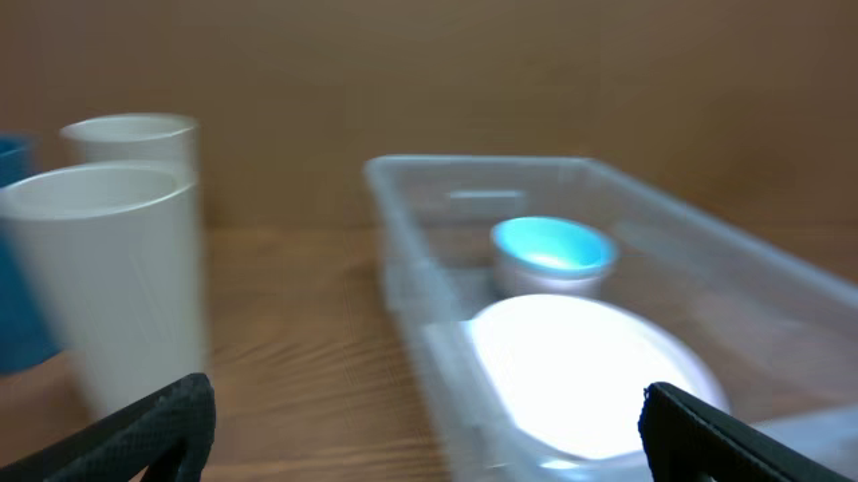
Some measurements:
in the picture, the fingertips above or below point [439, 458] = above
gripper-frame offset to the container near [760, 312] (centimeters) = right 25.7, down 12.4 and forward 20.7
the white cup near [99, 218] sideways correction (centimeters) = left 16.5
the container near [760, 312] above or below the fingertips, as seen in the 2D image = above
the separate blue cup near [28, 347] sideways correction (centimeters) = left 30.7
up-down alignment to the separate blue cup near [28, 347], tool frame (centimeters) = down 14.5
